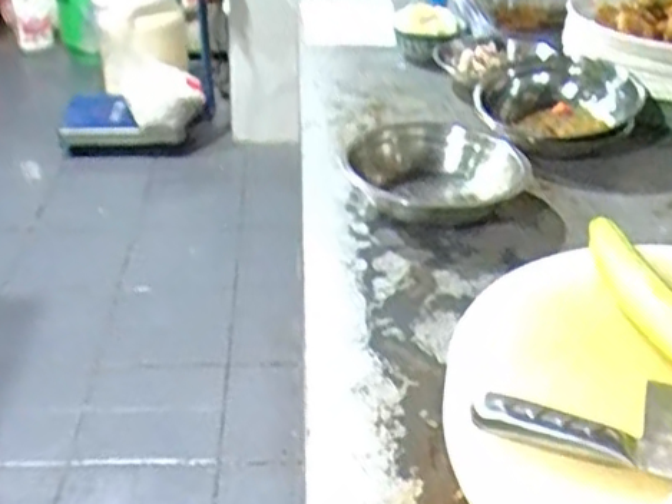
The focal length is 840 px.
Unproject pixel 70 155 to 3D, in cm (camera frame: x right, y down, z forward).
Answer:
(-73.7, -26.9, 232.3)

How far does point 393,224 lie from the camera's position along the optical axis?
0.89 m

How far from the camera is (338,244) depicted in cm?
85.4

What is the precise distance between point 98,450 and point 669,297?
53.45 inches

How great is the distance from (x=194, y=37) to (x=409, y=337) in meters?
1.93

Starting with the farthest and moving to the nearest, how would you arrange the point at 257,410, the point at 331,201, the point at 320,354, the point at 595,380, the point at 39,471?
the point at 257,410 → the point at 39,471 → the point at 331,201 → the point at 320,354 → the point at 595,380

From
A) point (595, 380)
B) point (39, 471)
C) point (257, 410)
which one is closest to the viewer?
point (595, 380)

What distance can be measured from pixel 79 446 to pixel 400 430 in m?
1.26

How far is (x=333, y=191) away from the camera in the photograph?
0.94m

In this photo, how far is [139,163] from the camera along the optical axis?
2.36 m

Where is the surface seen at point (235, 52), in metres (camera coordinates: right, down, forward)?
(-0.298, -0.593, 2.489)

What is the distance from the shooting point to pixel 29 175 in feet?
7.93

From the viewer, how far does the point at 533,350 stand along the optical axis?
0.66 metres

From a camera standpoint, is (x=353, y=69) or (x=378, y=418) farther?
(x=353, y=69)

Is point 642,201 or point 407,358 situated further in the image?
point 642,201

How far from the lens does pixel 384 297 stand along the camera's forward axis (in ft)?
2.55

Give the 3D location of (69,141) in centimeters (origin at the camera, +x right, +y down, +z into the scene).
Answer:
(-72.8, -30.3, 228.5)

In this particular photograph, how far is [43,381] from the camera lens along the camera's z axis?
1.75 metres

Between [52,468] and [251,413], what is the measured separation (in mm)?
403

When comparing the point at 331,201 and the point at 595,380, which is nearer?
the point at 595,380

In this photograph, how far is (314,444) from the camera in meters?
0.63

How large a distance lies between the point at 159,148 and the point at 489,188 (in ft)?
5.45

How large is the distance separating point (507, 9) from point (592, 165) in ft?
1.19
